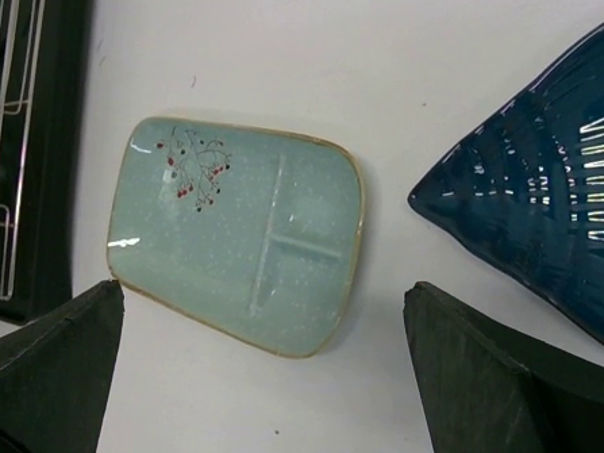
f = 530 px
Q: Depth comparison between the surface at column 31, row 20 and the dark blue leaf plate at pixel column 600, row 196: which is farther?
A: the surface at column 31, row 20
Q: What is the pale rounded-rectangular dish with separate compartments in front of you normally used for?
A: Serving food
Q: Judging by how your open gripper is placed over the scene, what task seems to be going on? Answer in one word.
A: Grasping
Q: Give me the depth of the surface at column 245, row 14.
A: approximately 392 millimetres
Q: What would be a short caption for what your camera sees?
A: Robot gripper above glossy plates on a white table
